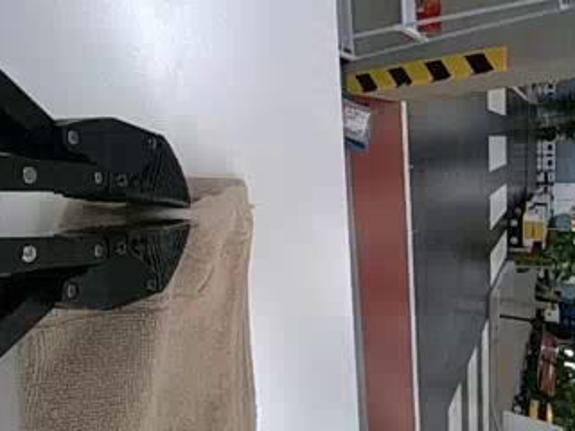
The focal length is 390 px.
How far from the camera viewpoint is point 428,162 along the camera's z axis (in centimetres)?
339.5

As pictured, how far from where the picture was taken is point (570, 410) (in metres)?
8.181

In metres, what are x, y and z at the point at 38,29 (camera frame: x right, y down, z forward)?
(-0.132, -0.099, 0.217)

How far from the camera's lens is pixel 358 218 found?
2277mm

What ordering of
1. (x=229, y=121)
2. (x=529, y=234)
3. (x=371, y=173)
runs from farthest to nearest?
(x=529, y=234), (x=371, y=173), (x=229, y=121)

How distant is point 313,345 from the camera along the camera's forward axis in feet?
1.409

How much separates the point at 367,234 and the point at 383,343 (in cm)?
81.8

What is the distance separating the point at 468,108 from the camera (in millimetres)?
4675

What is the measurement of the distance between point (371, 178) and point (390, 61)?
749mm

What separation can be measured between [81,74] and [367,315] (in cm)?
236.5

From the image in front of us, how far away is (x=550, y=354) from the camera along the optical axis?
1094.8cm

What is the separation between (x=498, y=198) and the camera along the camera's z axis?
263.56 inches

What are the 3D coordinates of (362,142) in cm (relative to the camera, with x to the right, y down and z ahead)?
(39.4, -38.2, 201.8)

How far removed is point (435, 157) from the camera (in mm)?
3566

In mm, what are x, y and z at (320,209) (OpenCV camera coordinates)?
(38, -7, 433)

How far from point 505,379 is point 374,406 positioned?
20.503 ft

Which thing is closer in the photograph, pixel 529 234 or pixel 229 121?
pixel 229 121

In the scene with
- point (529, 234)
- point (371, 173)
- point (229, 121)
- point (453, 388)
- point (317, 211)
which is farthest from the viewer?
point (529, 234)

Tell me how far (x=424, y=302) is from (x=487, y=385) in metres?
3.662

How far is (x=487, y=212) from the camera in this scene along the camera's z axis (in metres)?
5.856

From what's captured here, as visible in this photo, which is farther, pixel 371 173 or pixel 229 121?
pixel 371 173

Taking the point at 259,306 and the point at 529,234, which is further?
the point at 529,234

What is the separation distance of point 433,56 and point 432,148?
180.2cm
